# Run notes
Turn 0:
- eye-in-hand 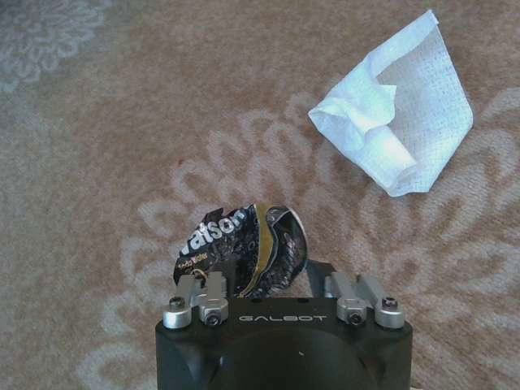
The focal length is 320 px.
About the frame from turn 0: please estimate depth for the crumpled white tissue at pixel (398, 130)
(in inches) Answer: 10.0 inches.
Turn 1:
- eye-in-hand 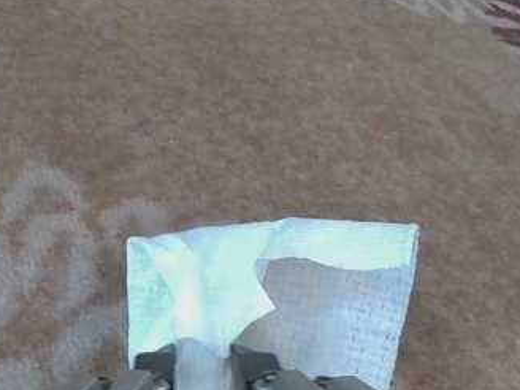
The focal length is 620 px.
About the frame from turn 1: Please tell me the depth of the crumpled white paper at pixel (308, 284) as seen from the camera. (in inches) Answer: 9.5 inches.
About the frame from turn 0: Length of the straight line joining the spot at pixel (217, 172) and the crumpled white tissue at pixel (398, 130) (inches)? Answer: 6.3 inches.
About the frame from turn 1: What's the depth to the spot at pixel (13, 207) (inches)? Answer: 10.8 inches.
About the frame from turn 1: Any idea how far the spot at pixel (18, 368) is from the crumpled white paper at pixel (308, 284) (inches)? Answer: 4.5 inches.
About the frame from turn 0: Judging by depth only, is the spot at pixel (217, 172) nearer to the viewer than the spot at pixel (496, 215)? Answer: No.
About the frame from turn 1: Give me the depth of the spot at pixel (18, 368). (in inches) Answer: 8.6 inches.
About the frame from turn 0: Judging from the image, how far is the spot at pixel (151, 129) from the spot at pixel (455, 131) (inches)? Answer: 11.3 inches.
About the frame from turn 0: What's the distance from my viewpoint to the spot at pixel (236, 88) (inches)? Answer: 13.5 inches.
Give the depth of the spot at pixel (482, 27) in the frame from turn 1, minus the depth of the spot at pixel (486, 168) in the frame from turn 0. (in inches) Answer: 13.9 inches.
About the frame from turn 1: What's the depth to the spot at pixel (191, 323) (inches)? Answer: 8.7 inches.
